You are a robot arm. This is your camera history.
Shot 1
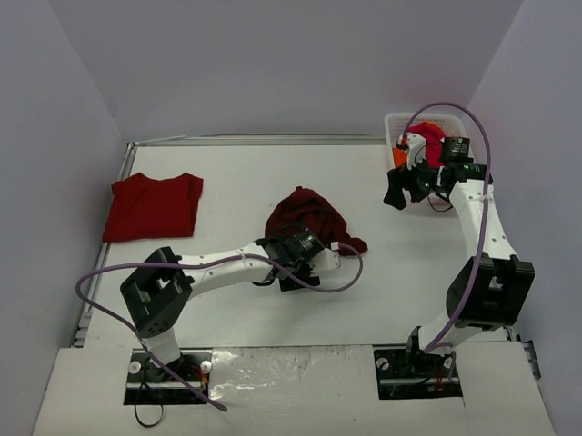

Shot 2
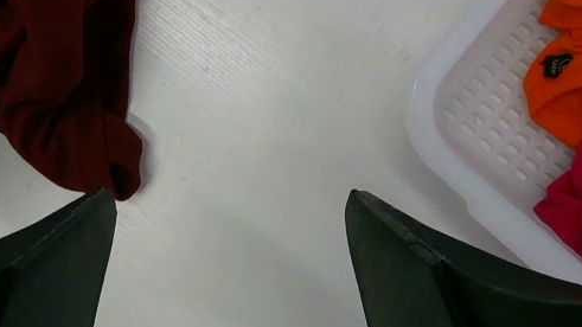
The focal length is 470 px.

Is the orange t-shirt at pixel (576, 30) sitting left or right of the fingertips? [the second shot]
right

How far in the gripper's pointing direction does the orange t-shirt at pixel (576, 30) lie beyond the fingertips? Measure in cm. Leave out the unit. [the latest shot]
16.0

